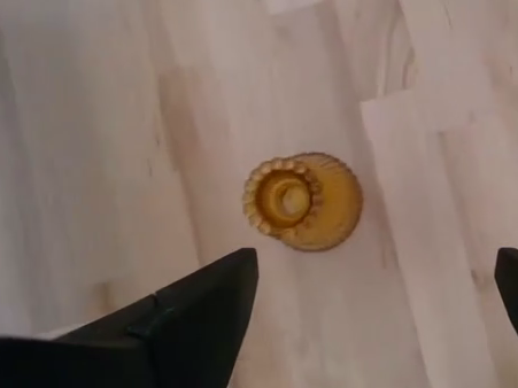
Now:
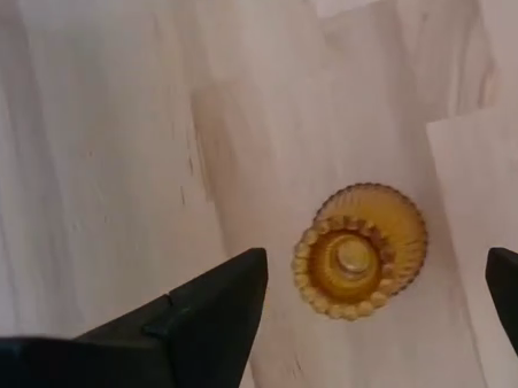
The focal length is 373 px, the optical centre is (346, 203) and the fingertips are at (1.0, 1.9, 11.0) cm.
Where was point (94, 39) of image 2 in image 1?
[68, 31]
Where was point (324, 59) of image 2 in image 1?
[274, 48]
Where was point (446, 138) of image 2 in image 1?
[376, 114]
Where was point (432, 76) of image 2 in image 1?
[364, 63]
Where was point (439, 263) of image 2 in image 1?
[372, 217]
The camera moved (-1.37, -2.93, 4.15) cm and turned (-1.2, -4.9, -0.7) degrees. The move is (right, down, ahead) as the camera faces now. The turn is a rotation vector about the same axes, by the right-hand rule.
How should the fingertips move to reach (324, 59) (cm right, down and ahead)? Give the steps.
In image 1: (274, 48)
Lens distortion: small
Corrected for the turn = (274, 48) rotated by (1.2, 4.9, 0.7) degrees = (308, 40)
Parallax in y = 40 - 59 = -19 px
Pixels from centre = 40 - 203 = -163 px
Depth = (focal length * move down - pixels from centre * move ahead) / parallax = (373 * (-2.93) - (-163) * 4.15) / (-19) = (-1092.89 - (-676.45)) / (-19) = -416.44 / (-19) = 21.9 cm
Right of the camera = (x - centre x) * depth / focal length = (324 - 346) * 21.9 / 373 = -1.3 cm
Down from the camera = (y - centre y) * depth / focal length = (59 - 203) * 21.9 / 373 = -8.5 cm
From the fingertips = (right, down, depth) - fingertips = (-1.3, -8.5, 21.9) - (1.0, 1.9, 11.0) = (-2.3, -10.4, 10.9) cm
Between the fingers? no
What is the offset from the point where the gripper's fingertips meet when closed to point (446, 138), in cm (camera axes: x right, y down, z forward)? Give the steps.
In image 1: (376, 114)
Lens distortion: small
Corrected for the turn = (376, 114) rotated by (1.2, 4.9, 0.7) degrees = (410, 105)
Parallax in x = 410 - 446 = -36 px
Pixels from centre = 410 - 346 = 64 px
Depth = (focal length * move right - pixels from centre * move ahead) / parallax = (373 * (-1.37) - 64 * 4.15) / (-36) = (-511.01 - 265.6) / (-36) = -776.61 / (-36) = 21.6 cm
Right of the camera = (x - centre x) * depth / focal length = (446 - 346) * 21.6 / 373 = 5.8 cm
Down from the camera = (y - centre y) * depth / focal length = (138 - 203) * 21.6 / 373 = -3.8 cm
From the fingertips = (right, down, depth) - fingertips = (5.8, -3.8, 21.6) - (1.0, 1.9, 11.0) = (4.8, -5.7, 10.6) cm
Between the fingers? no
